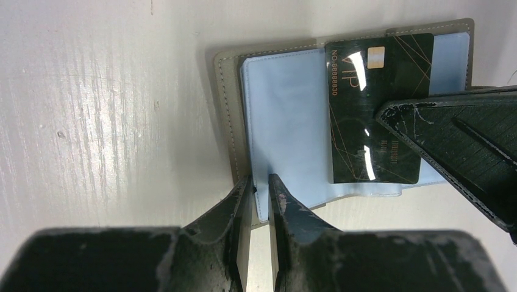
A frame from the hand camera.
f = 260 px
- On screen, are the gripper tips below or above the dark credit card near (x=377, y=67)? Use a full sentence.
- In the photo, the gripper tips are below the dark credit card near (x=377, y=67).
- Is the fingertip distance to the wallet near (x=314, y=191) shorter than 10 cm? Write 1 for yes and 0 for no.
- 1
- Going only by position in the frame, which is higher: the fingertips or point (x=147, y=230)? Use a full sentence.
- The fingertips are higher in the frame.
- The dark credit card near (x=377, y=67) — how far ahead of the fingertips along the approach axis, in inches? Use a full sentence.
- Ignoring sideways offset, the dark credit card near (x=377, y=67) is ahead of the fingertips along the approach axis by 1.7 in.
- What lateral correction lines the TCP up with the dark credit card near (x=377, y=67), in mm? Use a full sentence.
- Measured left/right from the fingertips, the dark credit card near (x=377, y=67) sits 65 mm to the right.
